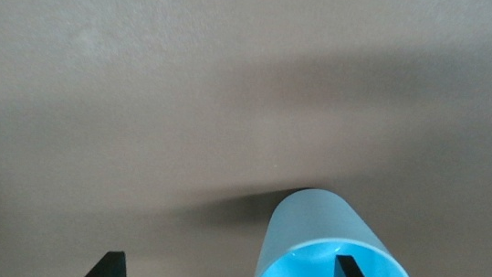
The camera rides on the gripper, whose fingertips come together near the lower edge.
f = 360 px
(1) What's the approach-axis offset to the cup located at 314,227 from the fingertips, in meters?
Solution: 0.007 m
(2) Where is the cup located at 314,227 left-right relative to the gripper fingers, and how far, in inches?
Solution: 1.6 in right
